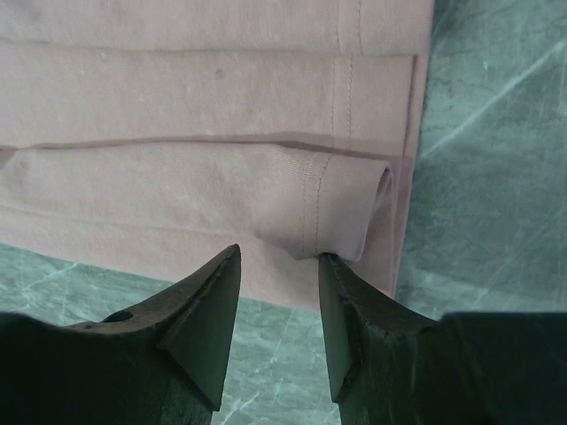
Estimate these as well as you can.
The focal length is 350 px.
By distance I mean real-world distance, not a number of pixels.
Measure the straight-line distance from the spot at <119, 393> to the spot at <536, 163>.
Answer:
about 13.3 cm
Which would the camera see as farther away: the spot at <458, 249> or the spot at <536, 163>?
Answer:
the spot at <458, 249>
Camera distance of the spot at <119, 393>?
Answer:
about 5.3 cm
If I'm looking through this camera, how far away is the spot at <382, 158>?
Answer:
about 12.8 cm
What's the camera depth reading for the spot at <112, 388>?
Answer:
about 5.2 cm
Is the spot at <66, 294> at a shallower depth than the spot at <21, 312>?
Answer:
yes
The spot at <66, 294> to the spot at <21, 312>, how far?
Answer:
about 8.1 cm
